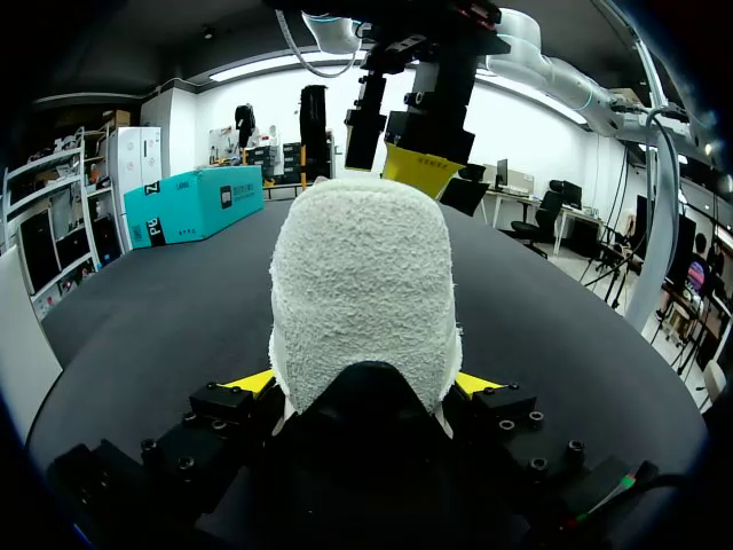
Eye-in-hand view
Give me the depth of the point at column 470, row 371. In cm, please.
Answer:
15.0 centimeters from the camera.
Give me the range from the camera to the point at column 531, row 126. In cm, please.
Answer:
Its depth is about 260.3 centimeters.
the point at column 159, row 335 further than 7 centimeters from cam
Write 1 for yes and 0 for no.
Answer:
1
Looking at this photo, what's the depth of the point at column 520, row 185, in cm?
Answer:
302.3 centimeters, roughly.
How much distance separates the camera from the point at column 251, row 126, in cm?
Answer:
207.2 centimeters or so.
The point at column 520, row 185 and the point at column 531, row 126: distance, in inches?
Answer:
About 43.5 inches, straight-line.
